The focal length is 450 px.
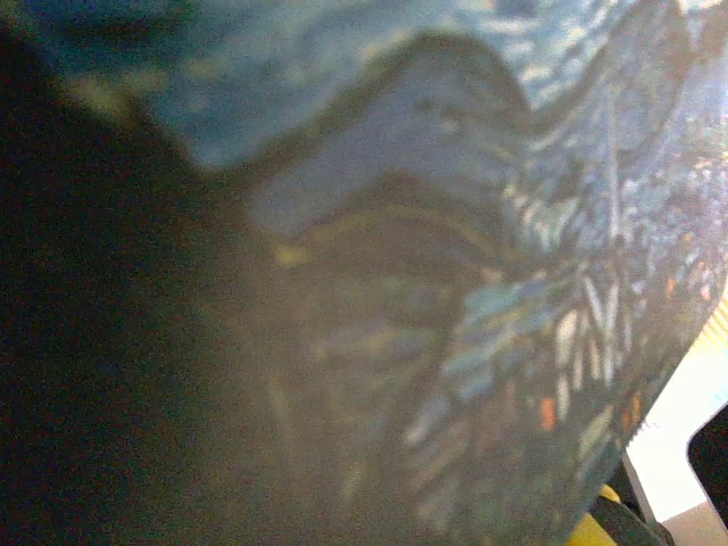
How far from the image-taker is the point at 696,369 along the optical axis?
1.709 ft

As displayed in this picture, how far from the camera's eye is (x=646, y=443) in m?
0.552

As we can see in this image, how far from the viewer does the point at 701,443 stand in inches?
4.57

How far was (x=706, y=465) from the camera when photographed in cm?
11.3

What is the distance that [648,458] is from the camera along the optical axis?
1.802 ft

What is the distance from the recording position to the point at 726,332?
1.654 feet

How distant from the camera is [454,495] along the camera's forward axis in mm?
57
